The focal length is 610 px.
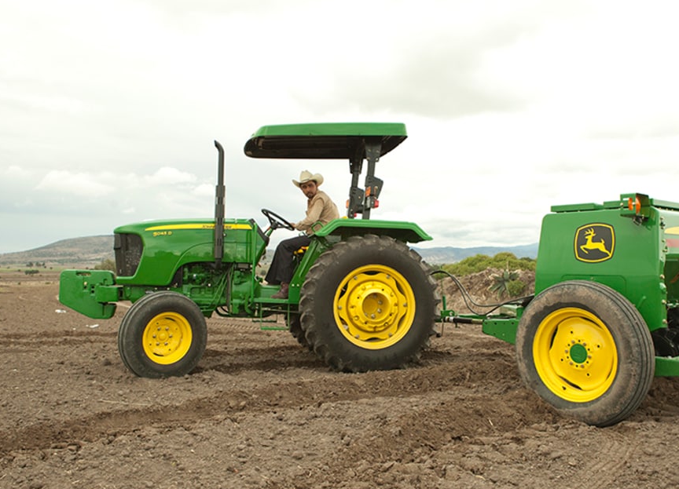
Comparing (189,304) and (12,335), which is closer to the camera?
(189,304)

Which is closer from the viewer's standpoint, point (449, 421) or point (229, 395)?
point (449, 421)

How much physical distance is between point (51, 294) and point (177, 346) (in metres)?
17.4

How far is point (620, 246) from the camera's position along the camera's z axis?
437 cm

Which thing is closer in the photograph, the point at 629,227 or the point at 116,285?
the point at 629,227

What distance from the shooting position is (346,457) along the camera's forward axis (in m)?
3.39

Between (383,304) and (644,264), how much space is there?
255cm

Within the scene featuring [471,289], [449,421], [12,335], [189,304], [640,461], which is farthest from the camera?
[471,289]

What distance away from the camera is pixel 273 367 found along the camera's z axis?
6396 millimetres

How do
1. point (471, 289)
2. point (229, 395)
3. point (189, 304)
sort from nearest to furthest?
point (229, 395), point (189, 304), point (471, 289)

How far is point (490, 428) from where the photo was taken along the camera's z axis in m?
3.85

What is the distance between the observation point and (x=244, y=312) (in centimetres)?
658

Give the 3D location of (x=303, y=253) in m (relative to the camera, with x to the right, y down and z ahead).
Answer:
(-0.38, 0.09, 6.52)

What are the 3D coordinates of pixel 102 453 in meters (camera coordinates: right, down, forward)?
(-1.35, 1.19, 3.53)

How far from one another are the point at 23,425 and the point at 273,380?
2153 millimetres

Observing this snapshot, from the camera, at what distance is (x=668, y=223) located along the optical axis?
4.30 meters

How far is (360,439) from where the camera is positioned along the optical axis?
3626mm

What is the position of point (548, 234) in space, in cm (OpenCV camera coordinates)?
(167, -8, 487)

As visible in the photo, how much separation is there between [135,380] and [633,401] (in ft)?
13.4

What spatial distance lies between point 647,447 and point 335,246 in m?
3.29

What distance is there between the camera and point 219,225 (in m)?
6.40

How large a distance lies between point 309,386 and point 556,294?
2.08 meters

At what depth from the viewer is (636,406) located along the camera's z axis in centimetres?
386
